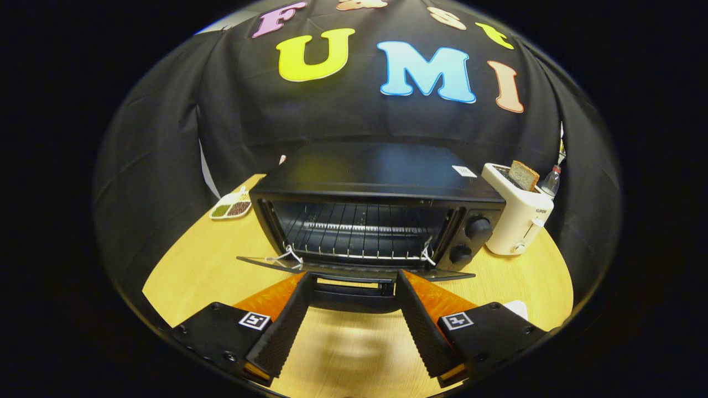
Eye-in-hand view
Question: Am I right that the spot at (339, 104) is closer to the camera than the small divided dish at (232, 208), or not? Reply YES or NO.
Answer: NO

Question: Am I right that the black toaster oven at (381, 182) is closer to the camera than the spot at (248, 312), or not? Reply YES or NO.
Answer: NO

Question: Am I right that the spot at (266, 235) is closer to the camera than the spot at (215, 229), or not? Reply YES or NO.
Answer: YES

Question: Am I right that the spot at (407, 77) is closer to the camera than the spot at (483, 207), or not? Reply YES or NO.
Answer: NO

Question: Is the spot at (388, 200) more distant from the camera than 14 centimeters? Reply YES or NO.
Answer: YES

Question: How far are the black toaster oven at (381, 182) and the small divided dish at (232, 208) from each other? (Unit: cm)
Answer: 43.0 centimeters

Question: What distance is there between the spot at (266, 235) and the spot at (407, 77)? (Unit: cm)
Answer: 66.7 centimeters

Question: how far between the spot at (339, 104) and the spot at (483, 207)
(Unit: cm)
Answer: 56.4 centimeters

